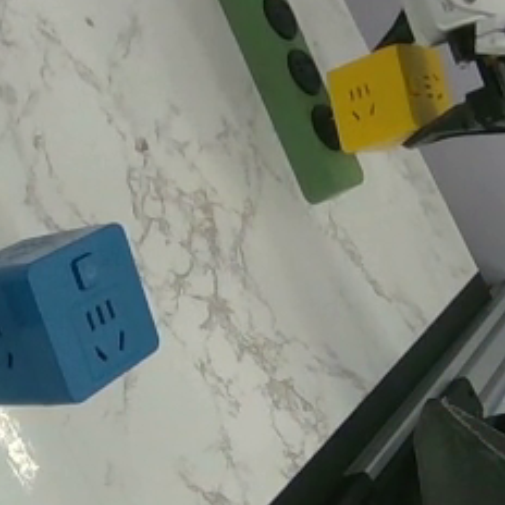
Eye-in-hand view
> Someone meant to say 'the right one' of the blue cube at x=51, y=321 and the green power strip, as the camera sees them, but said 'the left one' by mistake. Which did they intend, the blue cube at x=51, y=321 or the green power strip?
the green power strip
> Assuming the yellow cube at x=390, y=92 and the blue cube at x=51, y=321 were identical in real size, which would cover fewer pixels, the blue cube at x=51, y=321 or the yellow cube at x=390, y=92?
the yellow cube
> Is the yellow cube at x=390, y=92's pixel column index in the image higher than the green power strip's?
yes
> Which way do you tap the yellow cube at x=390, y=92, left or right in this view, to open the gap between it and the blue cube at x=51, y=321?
right
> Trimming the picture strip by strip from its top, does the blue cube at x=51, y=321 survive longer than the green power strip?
yes
